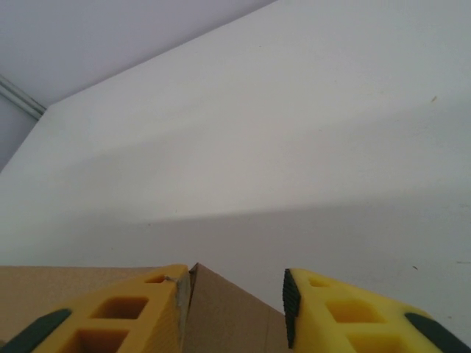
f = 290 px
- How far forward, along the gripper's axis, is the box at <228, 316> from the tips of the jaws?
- 0.7 inches
